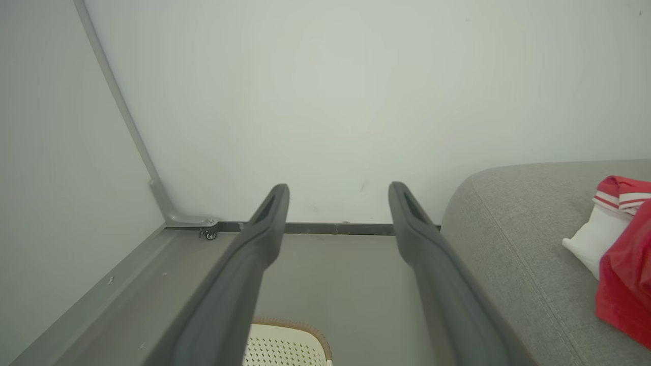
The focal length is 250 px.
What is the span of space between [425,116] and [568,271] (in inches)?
19.54

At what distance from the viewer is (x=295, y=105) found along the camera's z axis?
0.717 metres

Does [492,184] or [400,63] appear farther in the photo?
[400,63]

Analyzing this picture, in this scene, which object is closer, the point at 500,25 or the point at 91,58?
the point at 500,25

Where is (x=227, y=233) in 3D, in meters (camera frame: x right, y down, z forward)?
(-0.404, 0.121, 1.022)

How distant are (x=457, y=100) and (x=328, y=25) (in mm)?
370

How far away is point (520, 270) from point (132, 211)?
106.7 cm

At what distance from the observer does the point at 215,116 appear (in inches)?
30.91

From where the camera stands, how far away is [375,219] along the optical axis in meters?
0.875

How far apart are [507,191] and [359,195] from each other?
460 mm

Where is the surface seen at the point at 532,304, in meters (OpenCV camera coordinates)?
(0.233, 0.114, 0.274)

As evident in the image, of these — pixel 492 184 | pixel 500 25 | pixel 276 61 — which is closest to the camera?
pixel 492 184

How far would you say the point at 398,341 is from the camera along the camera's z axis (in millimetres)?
590

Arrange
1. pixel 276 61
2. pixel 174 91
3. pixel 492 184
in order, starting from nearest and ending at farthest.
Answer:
pixel 492 184 < pixel 276 61 < pixel 174 91

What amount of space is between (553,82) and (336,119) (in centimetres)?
52.5

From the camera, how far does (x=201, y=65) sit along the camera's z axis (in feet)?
2.337

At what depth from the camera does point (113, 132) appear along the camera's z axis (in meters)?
0.797

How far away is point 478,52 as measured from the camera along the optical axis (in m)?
0.560

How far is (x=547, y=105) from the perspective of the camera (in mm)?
586

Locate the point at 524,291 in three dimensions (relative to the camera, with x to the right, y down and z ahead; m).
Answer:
(0.236, 0.104, 0.290)

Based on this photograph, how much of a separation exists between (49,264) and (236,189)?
54.0cm

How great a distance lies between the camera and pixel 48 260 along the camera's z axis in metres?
0.608
